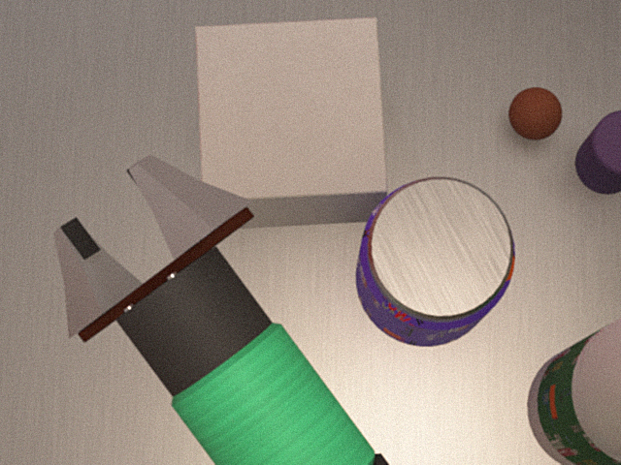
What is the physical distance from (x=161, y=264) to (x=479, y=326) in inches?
7.74

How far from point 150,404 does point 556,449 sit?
0.240 meters

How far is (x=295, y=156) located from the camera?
794mm

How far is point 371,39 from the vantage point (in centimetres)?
80.6

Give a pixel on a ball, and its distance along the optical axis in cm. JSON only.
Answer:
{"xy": [535, 113], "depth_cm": 85.7}

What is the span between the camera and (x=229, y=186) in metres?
0.791

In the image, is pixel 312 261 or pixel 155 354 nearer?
pixel 155 354

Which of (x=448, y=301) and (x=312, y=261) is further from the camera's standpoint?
(x=312, y=261)

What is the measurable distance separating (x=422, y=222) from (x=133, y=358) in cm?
21.2

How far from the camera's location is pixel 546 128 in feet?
2.824

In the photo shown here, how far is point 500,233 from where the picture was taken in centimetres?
75.8

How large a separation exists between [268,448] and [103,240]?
10.85 inches

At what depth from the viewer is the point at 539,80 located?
35.17 inches

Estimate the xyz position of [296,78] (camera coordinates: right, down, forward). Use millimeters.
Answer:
(-8, -86, 802)

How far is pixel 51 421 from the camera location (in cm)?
85.6

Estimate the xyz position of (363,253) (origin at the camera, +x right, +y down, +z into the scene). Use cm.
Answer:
(2.9, 1.1, 77.5)

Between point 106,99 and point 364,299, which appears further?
point 106,99

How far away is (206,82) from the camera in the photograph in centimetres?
80.1
